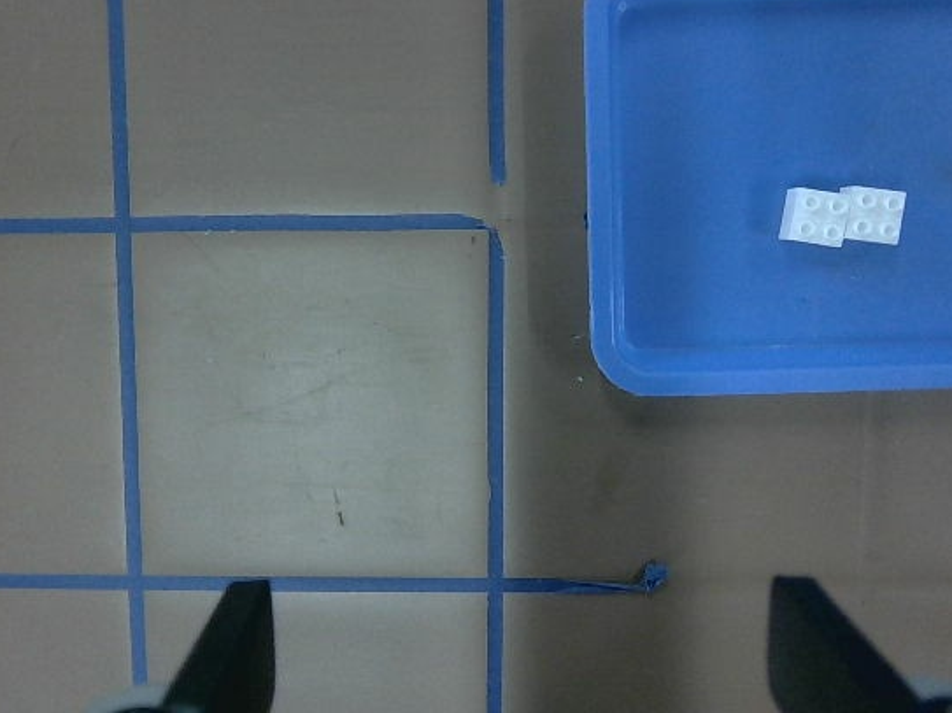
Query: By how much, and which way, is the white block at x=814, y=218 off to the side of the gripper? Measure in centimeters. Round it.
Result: right by 20
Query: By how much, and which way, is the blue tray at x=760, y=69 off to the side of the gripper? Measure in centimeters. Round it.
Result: right by 17
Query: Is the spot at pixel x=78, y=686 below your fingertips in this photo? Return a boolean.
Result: True
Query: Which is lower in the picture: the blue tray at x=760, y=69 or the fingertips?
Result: The fingertips
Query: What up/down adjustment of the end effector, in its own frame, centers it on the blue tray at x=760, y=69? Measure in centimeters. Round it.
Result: up by 16
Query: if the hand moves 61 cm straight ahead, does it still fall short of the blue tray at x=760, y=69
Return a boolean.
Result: False
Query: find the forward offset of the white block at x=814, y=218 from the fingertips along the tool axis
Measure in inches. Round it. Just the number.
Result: 13
